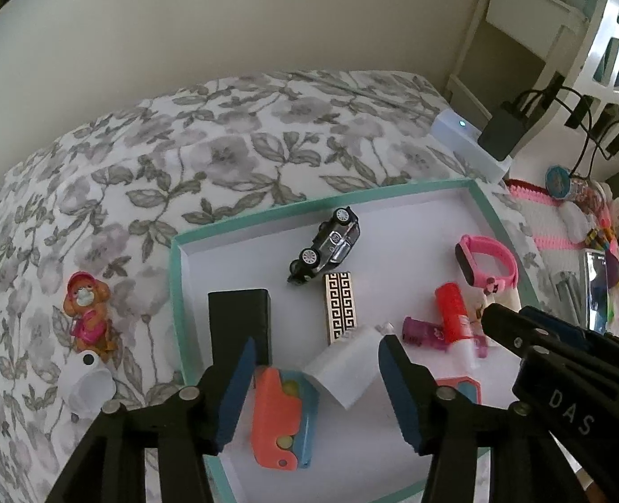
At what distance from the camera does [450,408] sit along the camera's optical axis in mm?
61

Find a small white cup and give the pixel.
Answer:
[89, 384]

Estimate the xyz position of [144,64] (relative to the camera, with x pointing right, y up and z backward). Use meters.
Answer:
(-0.276, 0.322, -0.319)

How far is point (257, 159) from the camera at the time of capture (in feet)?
0.90

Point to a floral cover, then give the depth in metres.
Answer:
(227, 152), 0.273 metres

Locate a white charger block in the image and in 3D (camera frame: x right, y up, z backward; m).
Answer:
(343,370), at (0.018, -0.063, -0.136)

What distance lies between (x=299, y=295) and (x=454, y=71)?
1.818 ft

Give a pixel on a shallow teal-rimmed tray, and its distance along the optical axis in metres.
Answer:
(177, 286), 0.186 metres

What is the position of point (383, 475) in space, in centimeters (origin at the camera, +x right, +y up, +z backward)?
(5.4, -16.3, -14.6)

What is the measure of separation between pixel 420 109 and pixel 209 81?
350 millimetres

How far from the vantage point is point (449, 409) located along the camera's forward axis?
0.06 meters

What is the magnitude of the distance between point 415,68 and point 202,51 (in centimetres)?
39.6

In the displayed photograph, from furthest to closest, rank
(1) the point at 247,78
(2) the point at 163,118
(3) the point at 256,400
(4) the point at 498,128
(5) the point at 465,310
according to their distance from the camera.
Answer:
(1) the point at 247,78 → (2) the point at 163,118 → (4) the point at 498,128 → (5) the point at 465,310 → (3) the point at 256,400

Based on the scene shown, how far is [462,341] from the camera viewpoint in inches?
6.54

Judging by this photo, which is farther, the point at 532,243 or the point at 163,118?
the point at 163,118

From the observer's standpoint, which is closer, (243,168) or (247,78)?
(243,168)

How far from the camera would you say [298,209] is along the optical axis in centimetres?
21.8

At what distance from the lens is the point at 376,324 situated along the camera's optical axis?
0.20 metres

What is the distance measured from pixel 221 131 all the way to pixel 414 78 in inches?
13.55

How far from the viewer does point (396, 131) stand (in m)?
0.31

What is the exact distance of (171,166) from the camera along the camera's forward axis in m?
0.27
